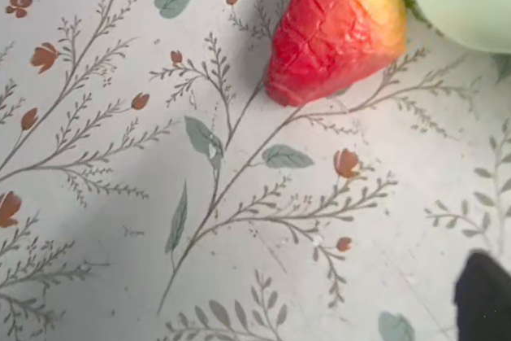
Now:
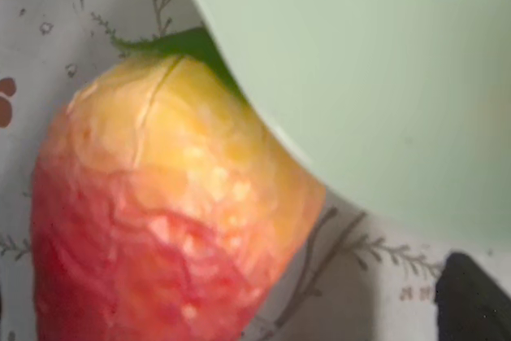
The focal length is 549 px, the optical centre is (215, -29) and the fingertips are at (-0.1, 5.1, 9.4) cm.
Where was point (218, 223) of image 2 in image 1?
[372, 16]
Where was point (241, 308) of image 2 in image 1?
[364, 52]
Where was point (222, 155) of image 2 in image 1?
out of view
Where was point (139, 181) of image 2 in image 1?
out of view
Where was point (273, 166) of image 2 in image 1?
[398, 14]
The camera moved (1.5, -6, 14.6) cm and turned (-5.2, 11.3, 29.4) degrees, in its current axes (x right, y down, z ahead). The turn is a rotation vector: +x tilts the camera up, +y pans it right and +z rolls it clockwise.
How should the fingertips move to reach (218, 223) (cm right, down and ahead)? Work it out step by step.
Same point in image 1: (372, 16)
Lens distortion: small
Without the rotation = (372, 16) rotated by (5.2, -11.3, -29.4) degrees = (254, -86)
Shift in y = -86 - 223 = -309 px
Pixels from centre = -86 - (-29) = -57 px
Depth = (focal length · move down - pixels from centre · move ahead) / shift = (549 · (-6) - (-57) · 14.6) / (-309) = (-3294 - (-832.2)) / (-309) = -2461.8 / (-309) = 8.0 cm
Right of the camera ≈ 0.0 cm
Down from the camera ≈ 3.4 cm
Offset = (right, down, depth) - fingertips = (0.0, 3.4, 8.0) - (-0.1, 5.1, 9.4) = (0.1, -1.7, -1.4) cm
Is that point where the fingertips would close? no
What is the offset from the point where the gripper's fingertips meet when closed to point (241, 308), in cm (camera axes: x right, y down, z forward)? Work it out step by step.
Same point in image 1: (364, 52)
Lens distortion: small
Without the rotation = (364, 52) rotated by (5.2, -11.3, -29.4) degrees = (264, -52)
Shift in y = -52 - 308 = -360 px
Pixels from centre = -52 - (-29) = -23 px
Depth = (focal length · move down - pixels from centre · move ahead) / shift = (549 · (-6) - (-23) · 14.6) / (-360) = (-3294 - (-335.8)) / (-360) = -2958.2 / (-360) = 8.2 cm
Right of the camera ≈ 0.4 cm
Down from the camera ≈ 4.7 cm
Offset = (right, down, depth) - fingertips = (0.4, 4.7, 8.2) - (-0.1, 5.1, 9.4) = (0.5, -0.4, -1.2) cm
Is that point where the fingertips would close? yes
